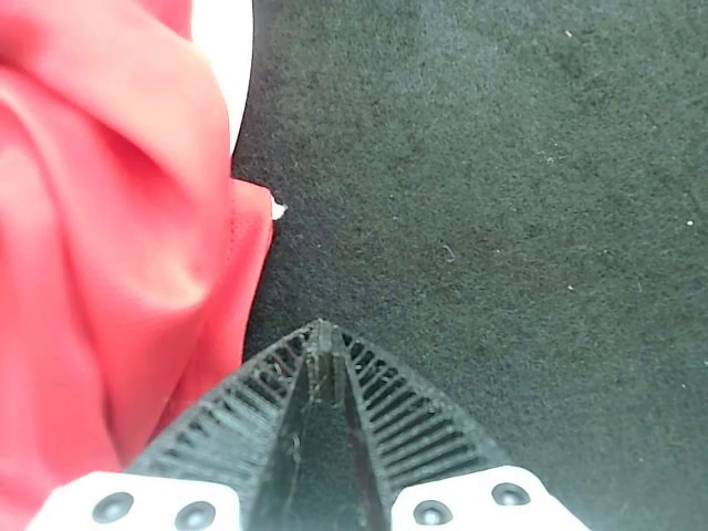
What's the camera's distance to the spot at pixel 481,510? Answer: About 7.3 centimeters
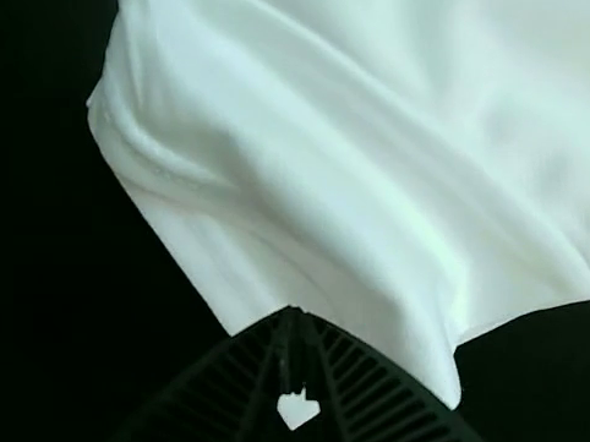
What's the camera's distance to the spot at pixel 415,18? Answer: About 14.8 centimeters
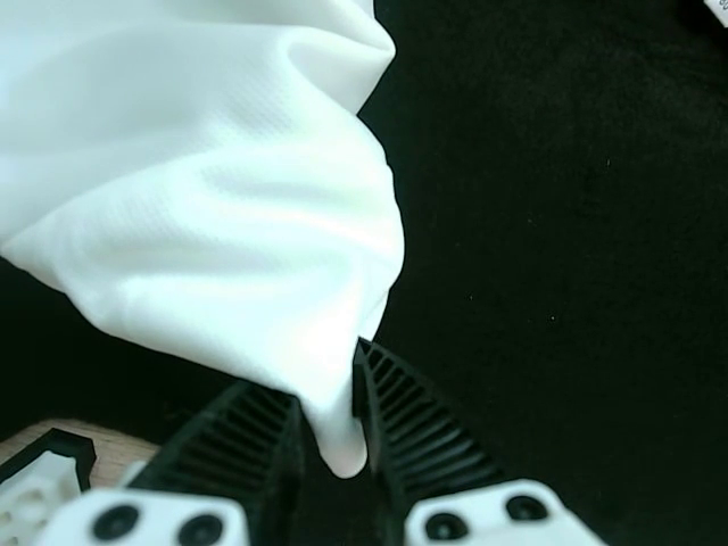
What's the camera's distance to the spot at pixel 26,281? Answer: About 16.7 centimeters
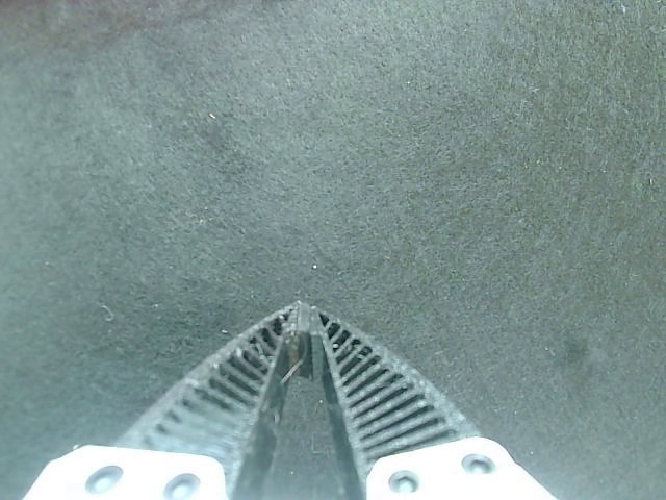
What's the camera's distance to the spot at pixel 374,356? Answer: About 10.7 centimeters
